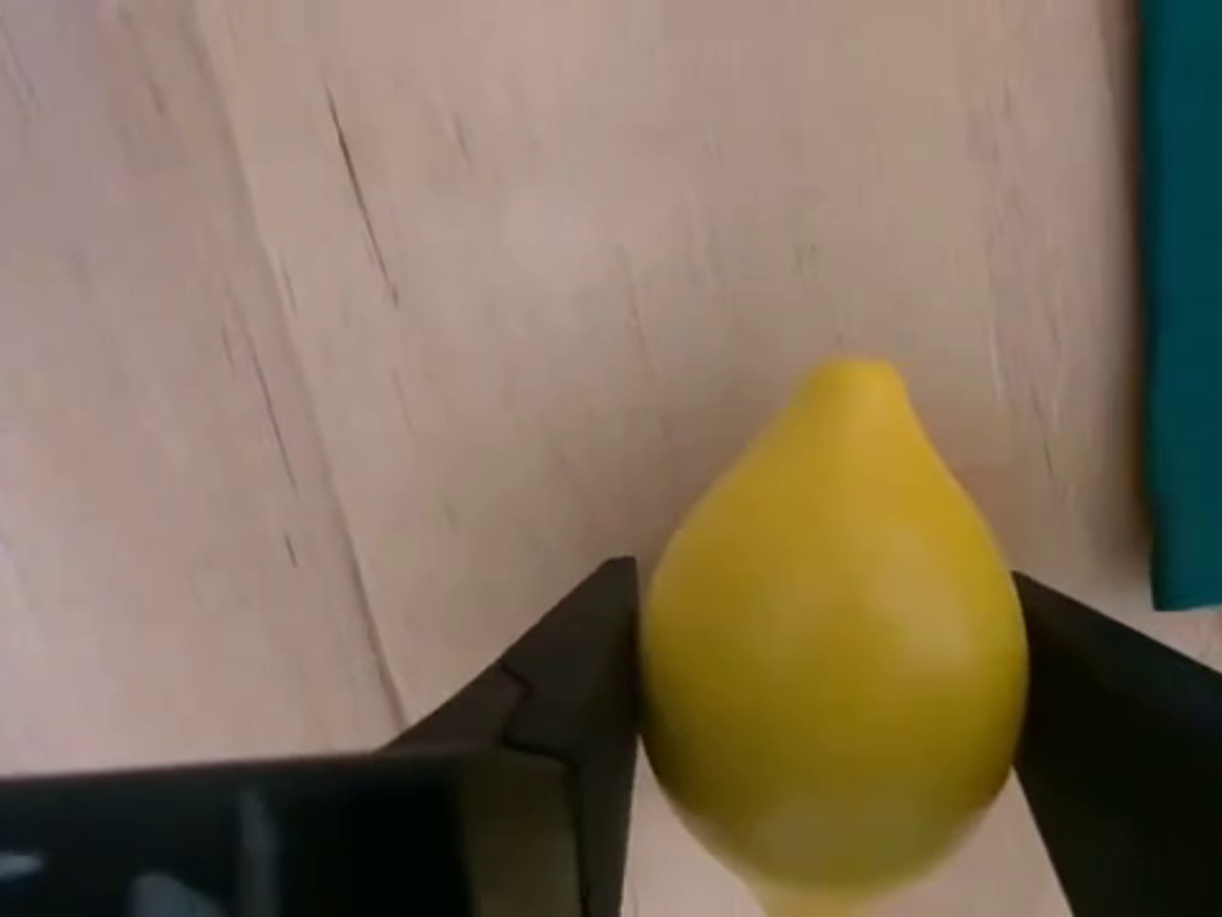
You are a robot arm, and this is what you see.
Q1. Right or left: which direction should I push the yellow toy lemon to widen its gap from the photo's centre line?
A1. right

Q2. If this photo were cut into a left photo and a right photo, which one, left or right, would the yellow toy lemon mostly fit into?
A2. right

